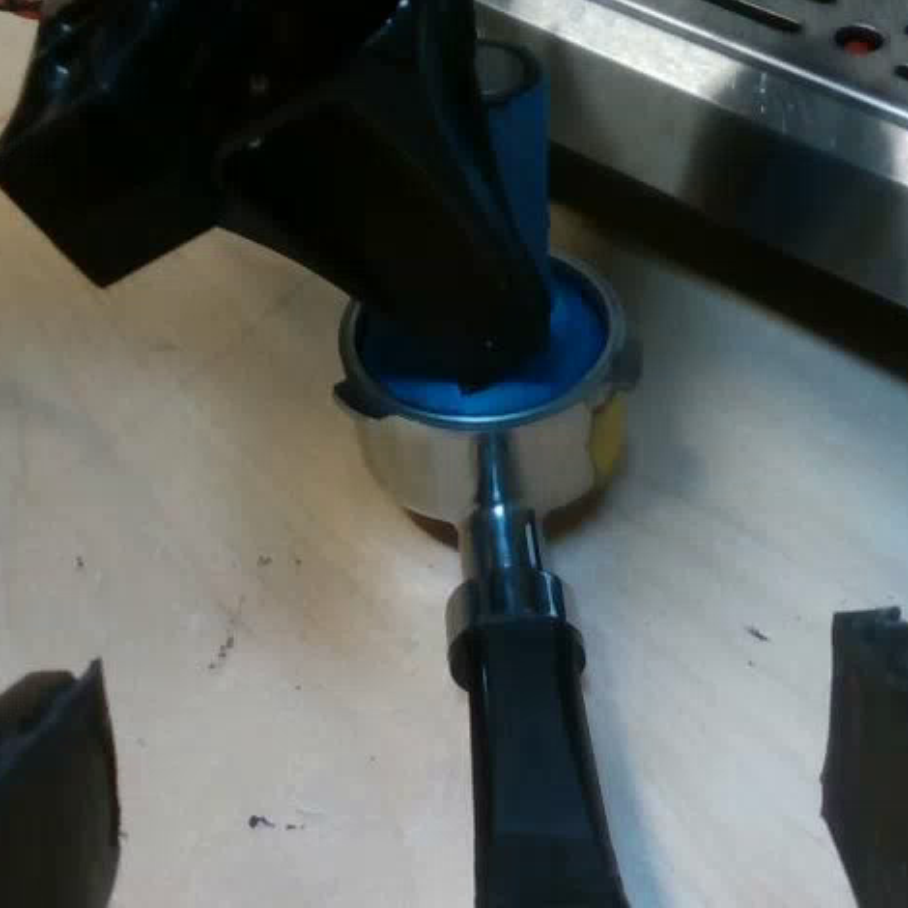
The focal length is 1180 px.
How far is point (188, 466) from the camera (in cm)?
27.4
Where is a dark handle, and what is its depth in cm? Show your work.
Position in the image: (539, 796)
Edges: (474, 773), (594, 761)
Span in the image = √((594 - 474)² + (773 - 761)²) = 121 px
Actual span ≈ 1.9 cm
Depth = focal length × actual span / span in the image = 1180 × 1.9 / 121 = 18.5 cm
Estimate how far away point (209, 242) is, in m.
0.323
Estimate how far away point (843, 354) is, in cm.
28.5
